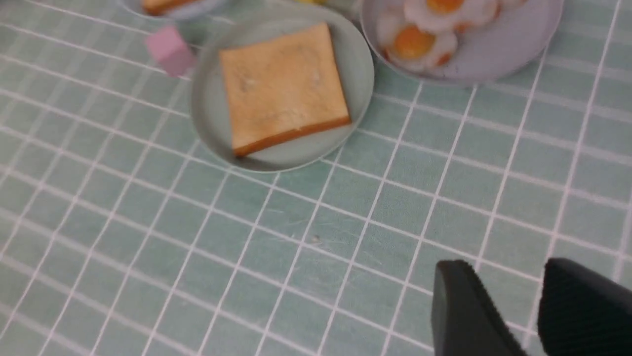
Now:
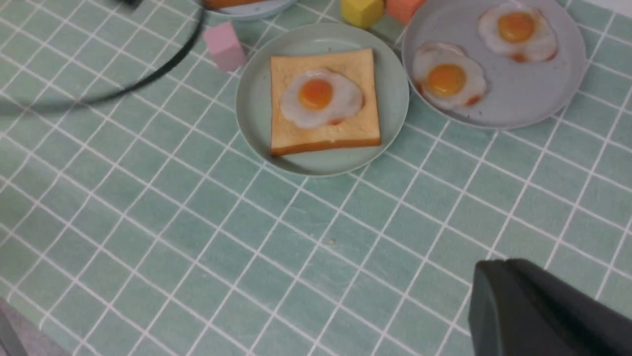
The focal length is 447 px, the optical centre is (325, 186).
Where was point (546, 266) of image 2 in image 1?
[557, 223]
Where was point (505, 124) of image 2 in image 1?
[486, 76]
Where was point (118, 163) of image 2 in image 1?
[78, 196]
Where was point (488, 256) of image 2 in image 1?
[489, 223]
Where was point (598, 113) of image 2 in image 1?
[585, 42]
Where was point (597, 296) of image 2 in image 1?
[622, 245]
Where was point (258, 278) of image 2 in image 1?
[242, 295]
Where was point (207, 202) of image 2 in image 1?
[175, 221]
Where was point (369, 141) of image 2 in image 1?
[337, 121]
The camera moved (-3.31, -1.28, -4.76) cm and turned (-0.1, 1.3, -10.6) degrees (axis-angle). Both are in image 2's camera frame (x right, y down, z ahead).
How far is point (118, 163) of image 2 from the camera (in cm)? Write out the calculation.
Match in image 1: (78, 196)
Lens distortion: small
Without the rotation = (78, 196) rotated by (0.1, -1.3, 10.6) degrees = (67, 148)
Parallax in x = 67 - 118 = -51 px
Pixels from centre = 67 - 325 = -258 px
Depth = (focal length · move right - pixels from centre · move ahead) / parallax = (447 · (-3.31) - (-258) · (-4.76)) / (-51) = (-1479.57 - 1228.08) / (-51) = -2707.65 / (-51) = 53.1 cm
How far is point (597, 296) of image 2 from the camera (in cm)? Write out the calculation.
Match in image 1: (622, 245)
Lens distortion: small
Without the rotation = (622, 245) rotated by (0.1, -1.3, 10.6) degrees = (592, 295)
Parallax in x = 592 - 597 = -5 px, too small to triangulate
Estimated depth ≈ 40.7 cm
